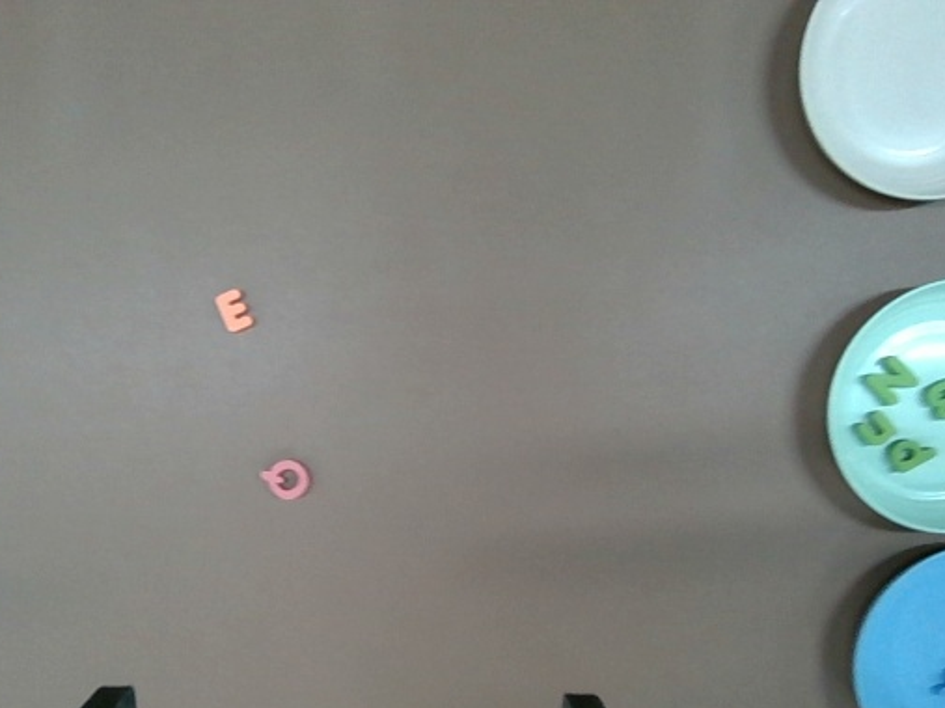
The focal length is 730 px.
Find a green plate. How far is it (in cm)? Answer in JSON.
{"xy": [931, 500], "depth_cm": 57.6}
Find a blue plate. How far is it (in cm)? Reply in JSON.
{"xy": [914, 634], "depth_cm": 58.9}
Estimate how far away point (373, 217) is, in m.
0.577
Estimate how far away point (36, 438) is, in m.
0.604
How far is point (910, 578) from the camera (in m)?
0.577
